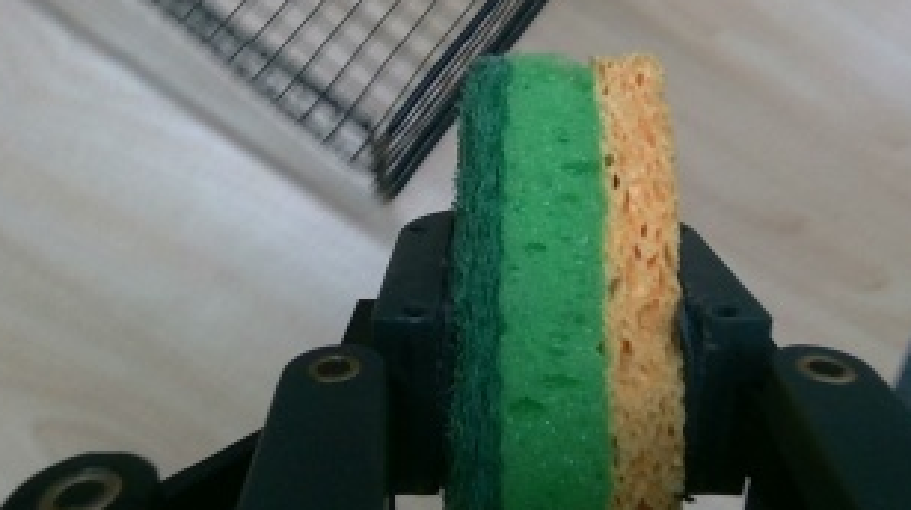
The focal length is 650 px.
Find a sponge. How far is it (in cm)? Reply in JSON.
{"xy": [565, 398], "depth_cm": 7.3}
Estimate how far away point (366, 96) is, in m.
0.261
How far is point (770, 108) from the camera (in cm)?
28.3
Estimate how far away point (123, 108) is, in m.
0.249
